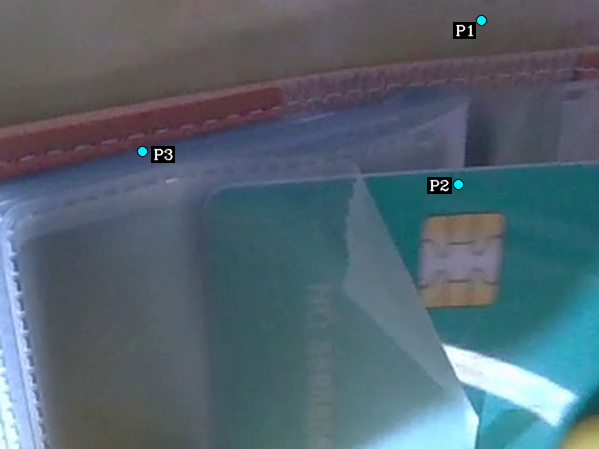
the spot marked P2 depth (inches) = 3.2
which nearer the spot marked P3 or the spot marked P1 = spot marked P3
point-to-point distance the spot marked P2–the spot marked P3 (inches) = 1.3
